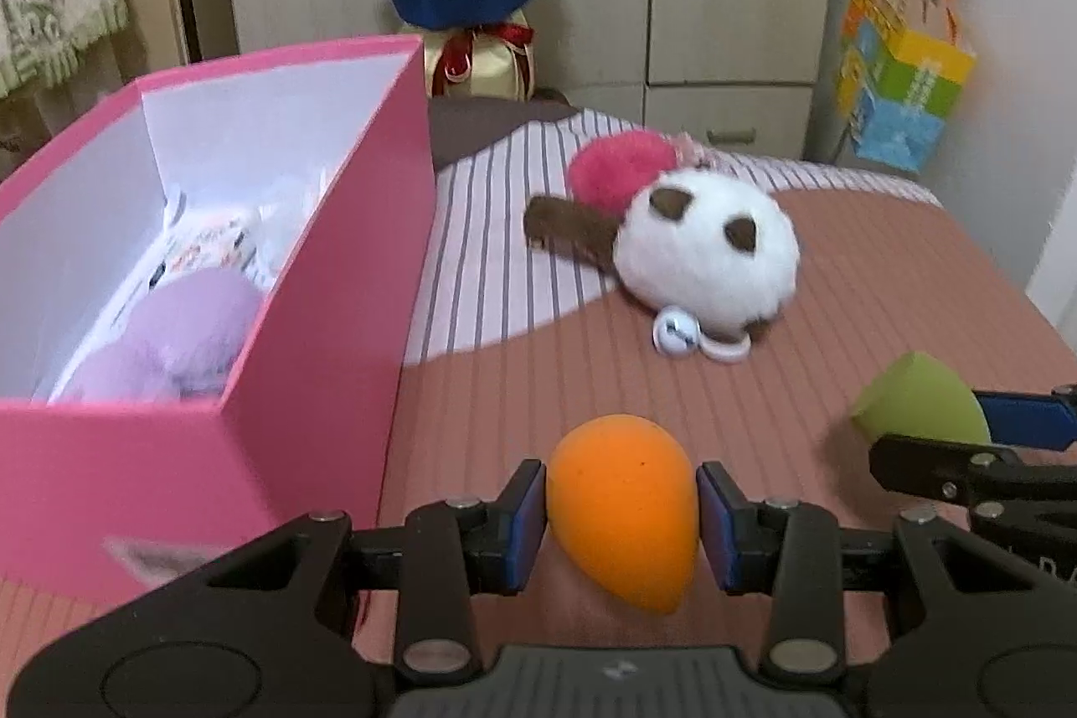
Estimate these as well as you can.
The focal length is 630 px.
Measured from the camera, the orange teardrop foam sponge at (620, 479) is 13.7 centimeters away.
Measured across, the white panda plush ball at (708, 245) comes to 8.4 centimeters.
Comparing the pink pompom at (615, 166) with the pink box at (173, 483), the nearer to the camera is the pink box.
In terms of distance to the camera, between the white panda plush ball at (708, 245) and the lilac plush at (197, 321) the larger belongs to the white panda plush ball.
